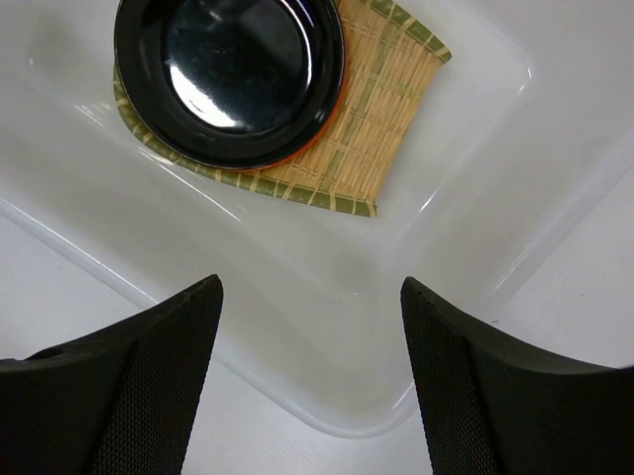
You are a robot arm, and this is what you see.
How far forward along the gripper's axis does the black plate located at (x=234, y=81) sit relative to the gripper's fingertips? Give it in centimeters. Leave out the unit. 17.0
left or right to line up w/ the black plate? left
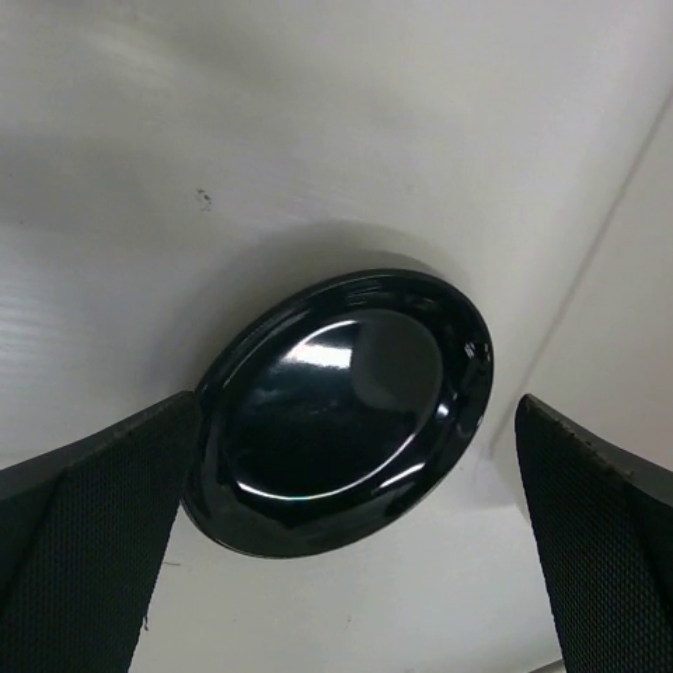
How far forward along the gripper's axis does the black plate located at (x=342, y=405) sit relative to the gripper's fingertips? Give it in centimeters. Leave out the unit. 4.8
